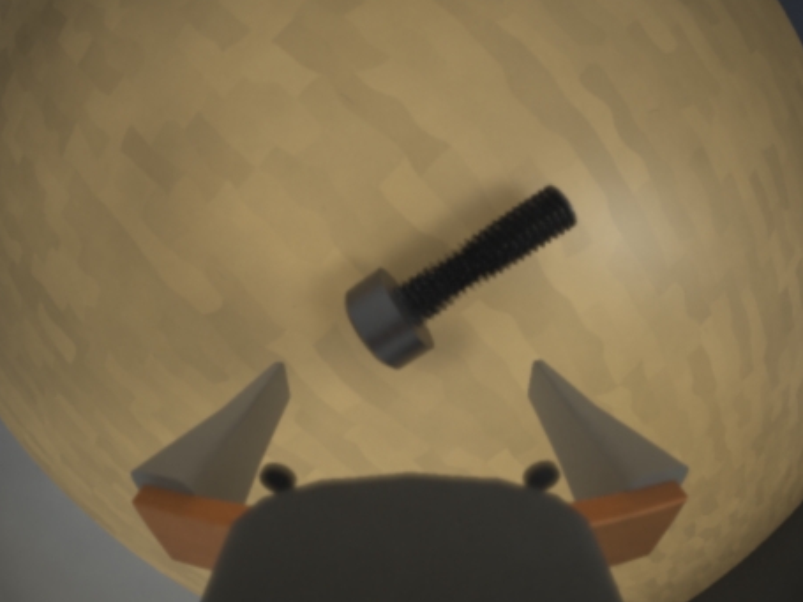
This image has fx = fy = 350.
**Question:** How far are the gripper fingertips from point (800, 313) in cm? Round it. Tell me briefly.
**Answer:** 26 cm, roughly.

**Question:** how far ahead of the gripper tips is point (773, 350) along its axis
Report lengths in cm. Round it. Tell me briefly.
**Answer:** 3 cm more.

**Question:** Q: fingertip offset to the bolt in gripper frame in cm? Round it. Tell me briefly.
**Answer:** Should be 1 cm right, 3 cm up and 0 cm forward.

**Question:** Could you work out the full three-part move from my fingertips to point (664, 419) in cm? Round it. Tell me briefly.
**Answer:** Go 13 cm right, 4 cm down and 3 cm forward.

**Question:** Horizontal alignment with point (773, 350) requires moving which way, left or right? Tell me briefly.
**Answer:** Right, judging by the image.

